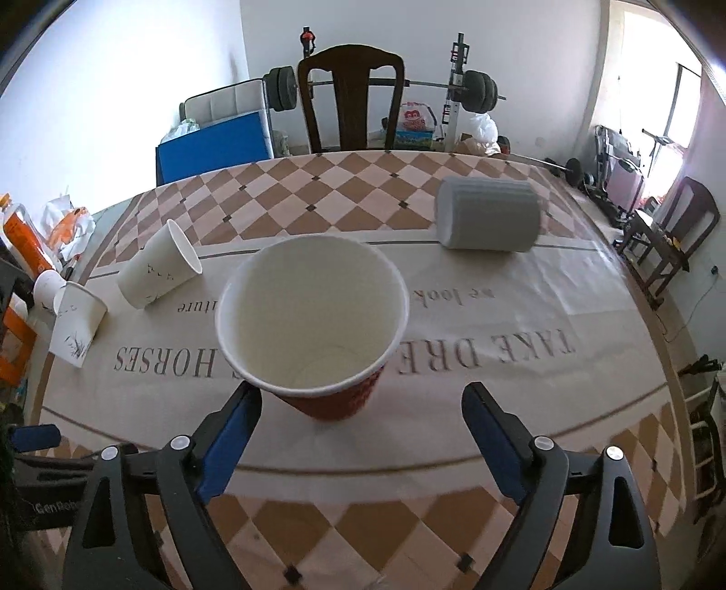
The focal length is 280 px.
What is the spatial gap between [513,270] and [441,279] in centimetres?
9.5

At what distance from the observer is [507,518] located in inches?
5.66

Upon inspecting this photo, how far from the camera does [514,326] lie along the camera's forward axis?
0.796ft

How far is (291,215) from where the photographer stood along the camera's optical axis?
343 millimetres

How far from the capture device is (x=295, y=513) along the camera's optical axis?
0.15m

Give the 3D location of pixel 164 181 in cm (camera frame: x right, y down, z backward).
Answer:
(-76.9, -49.8, -81.5)

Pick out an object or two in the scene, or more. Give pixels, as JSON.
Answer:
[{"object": "upright red cup", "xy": [313, 327]}]

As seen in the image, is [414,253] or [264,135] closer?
[414,253]

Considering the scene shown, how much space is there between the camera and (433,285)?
0.27m

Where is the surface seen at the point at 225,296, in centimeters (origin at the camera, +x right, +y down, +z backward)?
(-6.6, -0.6, -12.6)

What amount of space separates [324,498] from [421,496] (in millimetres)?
69

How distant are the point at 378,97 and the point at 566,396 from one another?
2.16 metres

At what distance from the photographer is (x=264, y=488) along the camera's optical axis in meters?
0.17

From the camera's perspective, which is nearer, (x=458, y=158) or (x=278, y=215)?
(x=278, y=215)

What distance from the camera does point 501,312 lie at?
252mm

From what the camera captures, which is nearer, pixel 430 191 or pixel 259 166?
pixel 430 191

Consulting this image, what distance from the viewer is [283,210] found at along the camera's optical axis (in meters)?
0.35

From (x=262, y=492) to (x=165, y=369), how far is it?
0.15m
